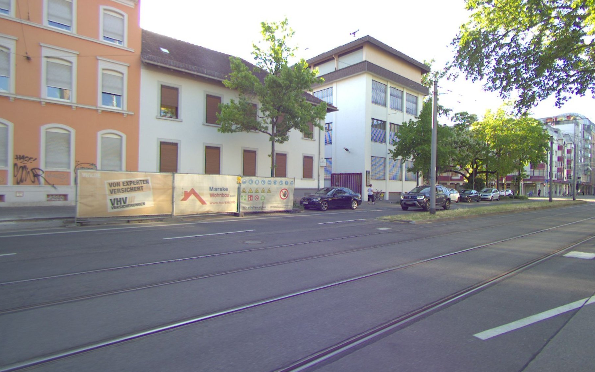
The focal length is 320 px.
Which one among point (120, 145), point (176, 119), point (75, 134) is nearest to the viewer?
point (75, 134)

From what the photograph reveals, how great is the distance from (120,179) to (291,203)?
9.65 metres

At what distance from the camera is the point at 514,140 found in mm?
46115

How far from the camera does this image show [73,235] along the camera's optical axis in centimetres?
906

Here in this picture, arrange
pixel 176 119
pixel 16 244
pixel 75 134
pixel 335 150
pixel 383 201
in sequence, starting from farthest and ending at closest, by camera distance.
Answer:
pixel 335 150 → pixel 383 201 → pixel 176 119 → pixel 75 134 → pixel 16 244

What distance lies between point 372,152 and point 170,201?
23481 mm

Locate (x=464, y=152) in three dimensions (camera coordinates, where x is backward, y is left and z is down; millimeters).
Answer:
(-43388, -22618, -4386)

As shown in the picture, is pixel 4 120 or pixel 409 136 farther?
pixel 409 136

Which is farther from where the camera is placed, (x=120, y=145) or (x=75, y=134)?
(x=120, y=145)

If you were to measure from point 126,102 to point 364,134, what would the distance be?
69.4 feet

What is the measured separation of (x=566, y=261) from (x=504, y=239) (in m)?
2.59

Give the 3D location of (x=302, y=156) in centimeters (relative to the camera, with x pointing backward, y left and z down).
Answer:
(-2676, -44, -237)

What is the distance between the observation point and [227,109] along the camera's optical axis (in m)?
17.7

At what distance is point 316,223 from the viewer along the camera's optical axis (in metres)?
11.9

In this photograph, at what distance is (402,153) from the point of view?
30769 mm

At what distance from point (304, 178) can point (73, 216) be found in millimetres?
17379

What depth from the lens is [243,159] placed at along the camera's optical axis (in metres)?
23.1

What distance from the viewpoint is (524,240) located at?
29.0 ft

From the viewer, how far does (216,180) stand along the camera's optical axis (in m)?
15.4

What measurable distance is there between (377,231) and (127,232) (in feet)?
24.7

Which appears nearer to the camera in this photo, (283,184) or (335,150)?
(283,184)

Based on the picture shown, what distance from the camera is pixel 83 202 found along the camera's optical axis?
11.8 meters

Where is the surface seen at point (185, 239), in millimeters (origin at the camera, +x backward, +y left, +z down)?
(-8447, 2869, 1325)
